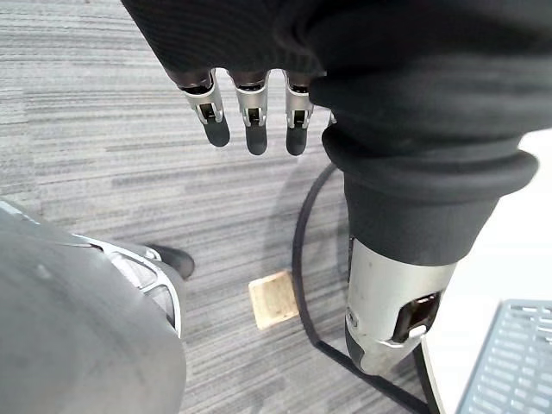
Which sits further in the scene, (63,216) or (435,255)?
(63,216)

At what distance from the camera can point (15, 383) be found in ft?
0.304

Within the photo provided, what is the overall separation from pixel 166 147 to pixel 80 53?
24.2 cm

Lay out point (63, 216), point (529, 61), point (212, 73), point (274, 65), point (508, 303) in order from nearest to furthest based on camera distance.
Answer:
point (529, 61), point (274, 65), point (212, 73), point (508, 303), point (63, 216)

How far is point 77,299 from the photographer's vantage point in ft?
0.477

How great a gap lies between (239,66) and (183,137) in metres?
0.536

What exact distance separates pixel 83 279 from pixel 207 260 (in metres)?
0.409

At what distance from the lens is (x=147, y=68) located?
0.564 m

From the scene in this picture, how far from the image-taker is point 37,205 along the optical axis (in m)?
0.475

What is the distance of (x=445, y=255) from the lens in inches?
2.88

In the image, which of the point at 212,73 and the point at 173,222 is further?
the point at 173,222

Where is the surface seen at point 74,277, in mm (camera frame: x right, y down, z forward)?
(-128, 38, 160)

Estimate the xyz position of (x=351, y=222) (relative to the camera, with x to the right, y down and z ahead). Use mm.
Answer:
(23, 3, 86)

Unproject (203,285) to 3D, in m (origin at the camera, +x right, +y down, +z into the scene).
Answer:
(-0.173, 0.151, 0.561)

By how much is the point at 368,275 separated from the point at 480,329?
354 mm

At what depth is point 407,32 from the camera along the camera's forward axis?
4.4 centimetres

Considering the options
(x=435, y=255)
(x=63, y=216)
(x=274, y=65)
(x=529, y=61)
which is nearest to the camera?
(x=529, y=61)

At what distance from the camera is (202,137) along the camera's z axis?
590 mm

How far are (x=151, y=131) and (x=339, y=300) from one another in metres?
0.593

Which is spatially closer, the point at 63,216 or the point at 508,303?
the point at 508,303

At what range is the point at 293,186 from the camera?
0.657 m

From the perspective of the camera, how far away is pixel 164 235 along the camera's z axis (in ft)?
1.783

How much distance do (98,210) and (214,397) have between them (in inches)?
17.53
